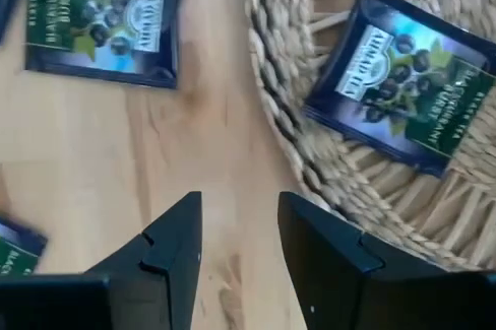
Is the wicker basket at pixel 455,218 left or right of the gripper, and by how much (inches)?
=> 4.4 inches right.
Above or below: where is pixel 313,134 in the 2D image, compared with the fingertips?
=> Above.
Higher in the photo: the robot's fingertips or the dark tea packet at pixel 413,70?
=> The dark tea packet at pixel 413,70.
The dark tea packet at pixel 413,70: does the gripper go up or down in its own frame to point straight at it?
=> Up.
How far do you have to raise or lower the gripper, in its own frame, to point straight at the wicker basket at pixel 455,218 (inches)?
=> 1.4 inches down.
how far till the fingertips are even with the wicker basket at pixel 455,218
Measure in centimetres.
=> 4.8 centimetres.
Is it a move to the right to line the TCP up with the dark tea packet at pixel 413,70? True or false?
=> True.
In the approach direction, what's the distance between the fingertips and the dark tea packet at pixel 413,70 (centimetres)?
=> 5.6 centimetres.
